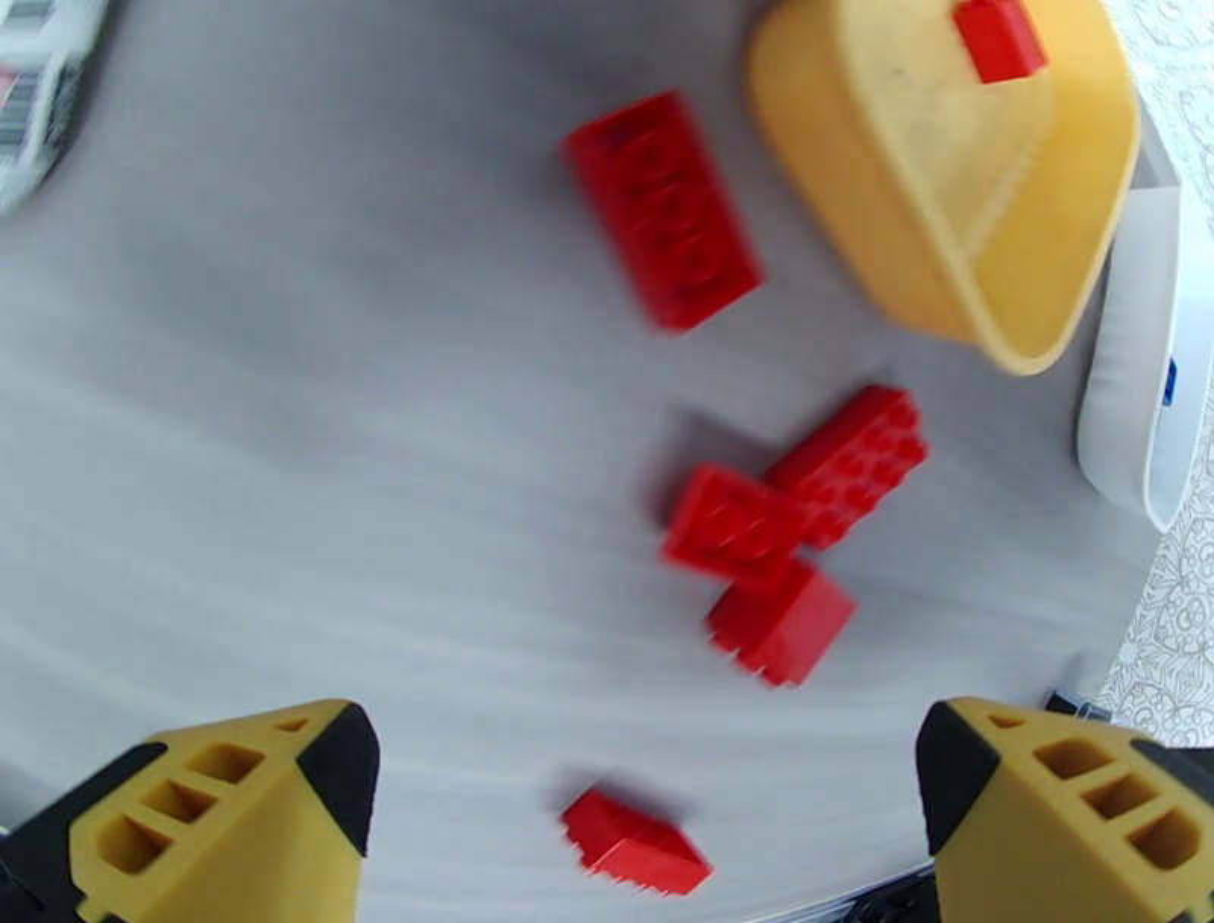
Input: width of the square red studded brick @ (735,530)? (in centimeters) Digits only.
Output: 3.3
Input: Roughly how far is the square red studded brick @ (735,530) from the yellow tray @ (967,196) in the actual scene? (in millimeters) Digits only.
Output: 193
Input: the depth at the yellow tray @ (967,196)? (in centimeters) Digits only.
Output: 24.6
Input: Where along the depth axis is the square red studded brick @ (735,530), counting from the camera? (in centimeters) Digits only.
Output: 20.1
